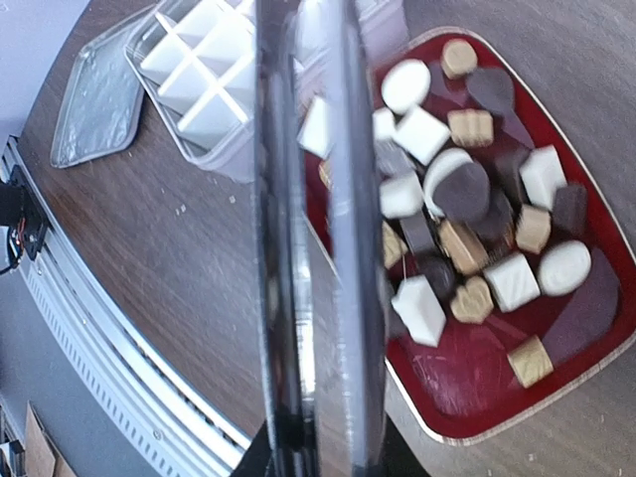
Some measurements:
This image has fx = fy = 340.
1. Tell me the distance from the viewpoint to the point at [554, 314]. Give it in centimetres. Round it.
17
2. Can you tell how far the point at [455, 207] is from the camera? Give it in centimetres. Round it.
17
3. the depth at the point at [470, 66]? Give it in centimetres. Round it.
19
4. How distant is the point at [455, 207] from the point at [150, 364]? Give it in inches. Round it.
11
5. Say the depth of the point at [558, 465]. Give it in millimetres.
160
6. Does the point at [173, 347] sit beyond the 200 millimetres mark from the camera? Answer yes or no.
Yes.
